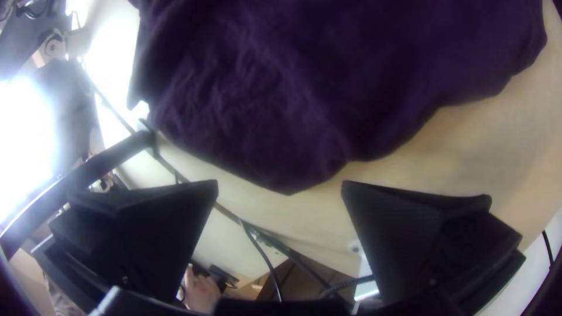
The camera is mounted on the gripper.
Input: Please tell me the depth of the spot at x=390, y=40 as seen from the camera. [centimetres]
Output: 9.1 centimetres
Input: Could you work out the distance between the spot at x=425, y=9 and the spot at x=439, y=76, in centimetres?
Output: 4.0 centimetres
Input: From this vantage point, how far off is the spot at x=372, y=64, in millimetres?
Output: 98 millimetres
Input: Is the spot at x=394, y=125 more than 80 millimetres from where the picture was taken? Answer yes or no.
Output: yes
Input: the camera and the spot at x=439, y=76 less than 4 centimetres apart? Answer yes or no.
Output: no
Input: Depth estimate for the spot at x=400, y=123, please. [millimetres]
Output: 98 millimetres
